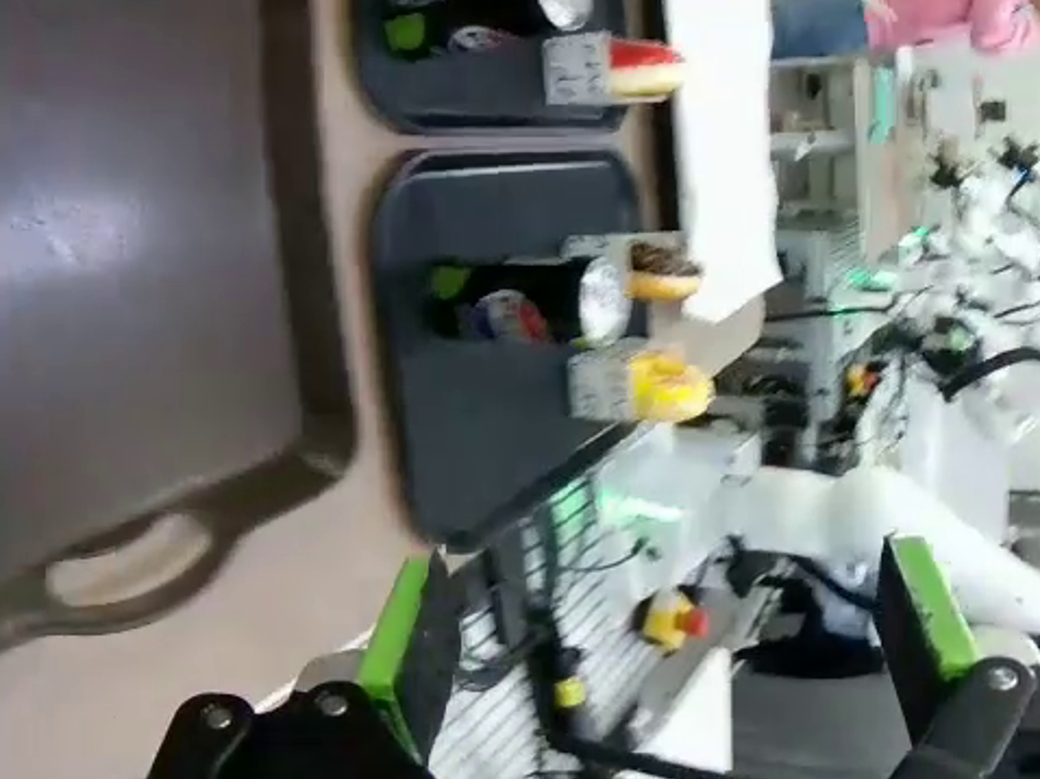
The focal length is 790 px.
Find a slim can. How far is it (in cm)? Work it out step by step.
Position in the image: (534, 301)
Edge pixels: (427, 302), (629, 302)
Size in pixels = 629 − 427 = 202 px
Actual size ≈ 13.0 cm
Depth = focal length × actual size ÷ size in pixels = 790 × 13.0 ÷ 202 = 50.8 cm
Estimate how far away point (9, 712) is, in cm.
22.3
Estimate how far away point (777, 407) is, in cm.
299.6
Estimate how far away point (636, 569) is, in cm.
107.1
